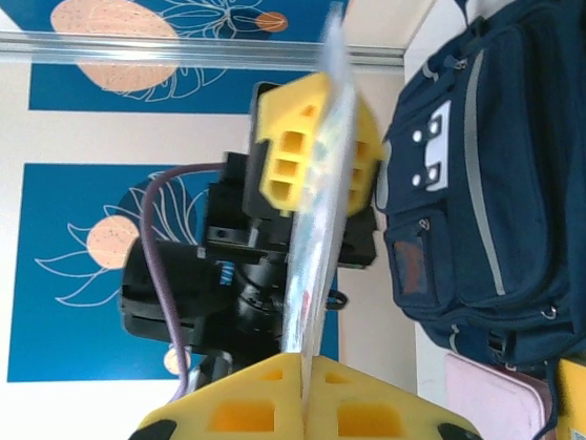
distance from the point at (349, 358) to the point at (112, 203), in inches? 21.6 inches
Estimate the distance between the camera and the point at (50, 159). Report lengths in inches. 32.1 inches
Which of the point at (364, 416) and the point at (349, 358) is at the front, depth-wise? the point at (364, 416)
What's the camera depth reading for the point at (506, 82), in inches? 12.9 inches
